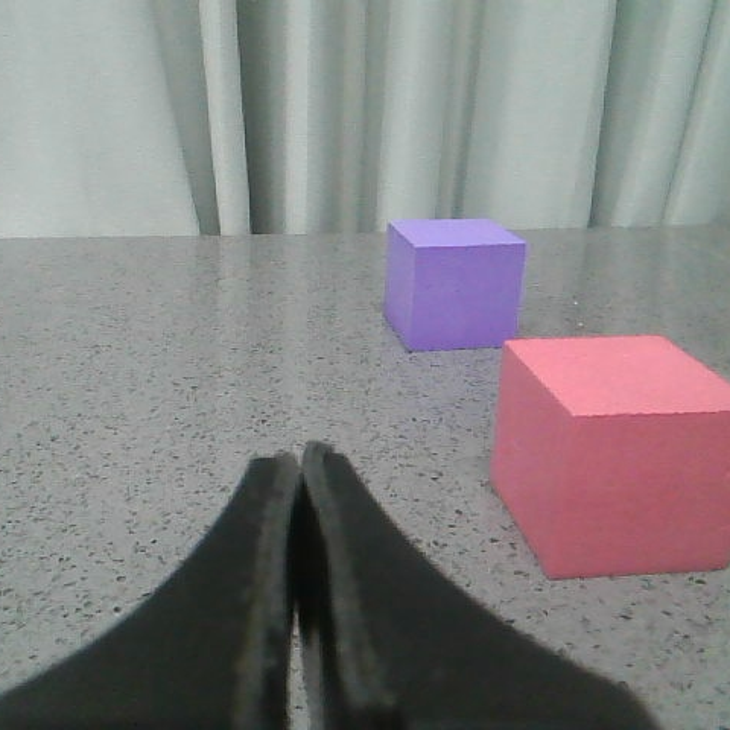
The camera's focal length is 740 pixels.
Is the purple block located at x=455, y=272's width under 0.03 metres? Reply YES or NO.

NO.

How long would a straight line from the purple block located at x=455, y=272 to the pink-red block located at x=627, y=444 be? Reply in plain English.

Just about 0.185 metres.

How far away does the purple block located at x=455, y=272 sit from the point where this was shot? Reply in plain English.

The purple block located at x=455, y=272 sits about 0.396 metres away.

